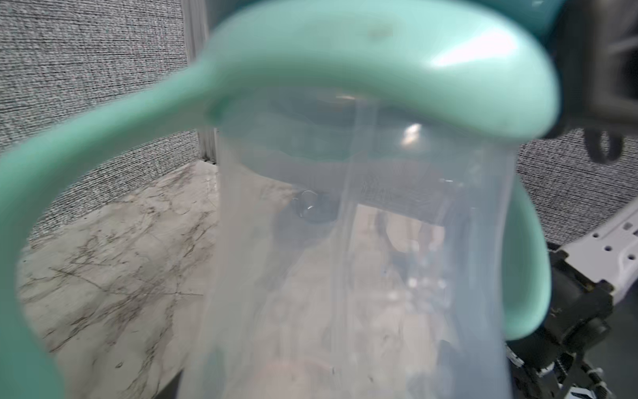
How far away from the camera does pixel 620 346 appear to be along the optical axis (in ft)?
1.314

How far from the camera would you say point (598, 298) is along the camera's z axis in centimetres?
26.6

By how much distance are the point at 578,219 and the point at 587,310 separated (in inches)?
15.14

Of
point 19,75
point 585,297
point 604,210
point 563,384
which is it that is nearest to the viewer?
point 585,297

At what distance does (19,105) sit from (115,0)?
0.228m

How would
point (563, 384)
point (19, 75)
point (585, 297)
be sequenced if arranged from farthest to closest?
point (19, 75) > point (563, 384) > point (585, 297)

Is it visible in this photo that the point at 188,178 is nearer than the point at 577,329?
No

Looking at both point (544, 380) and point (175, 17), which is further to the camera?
point (175, 17)

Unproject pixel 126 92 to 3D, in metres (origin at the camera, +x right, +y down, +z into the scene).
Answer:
(-0.386, -0.201, 0.542)

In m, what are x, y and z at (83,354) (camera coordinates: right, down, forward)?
(-0.266, 0.164, 0.304)

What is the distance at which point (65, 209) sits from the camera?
481 mm

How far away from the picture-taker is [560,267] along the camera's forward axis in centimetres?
29.7

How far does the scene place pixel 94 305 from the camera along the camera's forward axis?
13.80 inches

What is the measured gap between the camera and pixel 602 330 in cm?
27.0

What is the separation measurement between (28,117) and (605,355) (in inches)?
37.09

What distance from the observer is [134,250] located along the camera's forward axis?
43.2 cm

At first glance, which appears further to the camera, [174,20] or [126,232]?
[174,20]

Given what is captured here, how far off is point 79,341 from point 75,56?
421 millimetres

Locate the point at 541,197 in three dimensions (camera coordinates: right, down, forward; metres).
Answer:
(0.479, -0.004, 0.556)

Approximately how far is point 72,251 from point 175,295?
189 millimetres

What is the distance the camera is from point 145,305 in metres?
0.359

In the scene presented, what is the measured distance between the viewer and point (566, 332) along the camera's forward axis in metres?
0.287

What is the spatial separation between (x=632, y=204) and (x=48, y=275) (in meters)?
0.739
